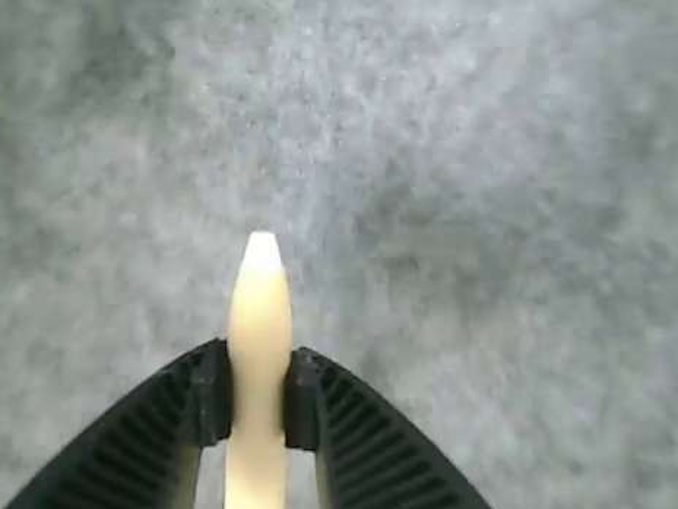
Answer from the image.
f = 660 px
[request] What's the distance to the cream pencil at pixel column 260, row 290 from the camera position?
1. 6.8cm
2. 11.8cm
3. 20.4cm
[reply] 2
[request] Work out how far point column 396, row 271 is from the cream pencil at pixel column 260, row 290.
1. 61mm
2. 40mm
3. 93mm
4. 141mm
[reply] 1
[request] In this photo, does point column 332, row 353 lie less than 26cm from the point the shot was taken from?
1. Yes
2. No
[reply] 1
